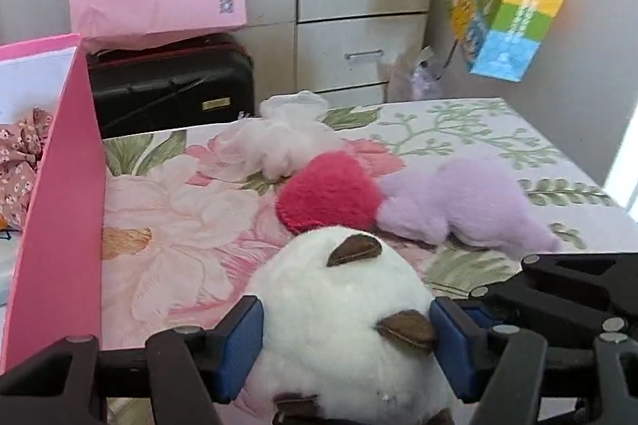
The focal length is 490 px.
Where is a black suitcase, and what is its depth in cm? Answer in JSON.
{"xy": [173, 83], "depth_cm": 78.5}
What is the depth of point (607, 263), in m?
0.167
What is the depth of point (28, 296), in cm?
13.9
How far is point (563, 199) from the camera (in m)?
0.369
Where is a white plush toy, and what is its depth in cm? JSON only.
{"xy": [337, 300], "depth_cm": 14.1}
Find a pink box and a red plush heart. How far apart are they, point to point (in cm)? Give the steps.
Pink box: at (60, 208), depth ≈ 19.9 cm
Red plush heart: at (331, 195), depth ≈ 30.1 cm
Difference across the image ≈ 12.2 cm
Depth difference = 30.1 − 19.9 = 10.2 cm
Distance = √(difference across the image² + depth difference²) = √(12.2² + 10.2²) = 15.9 cm
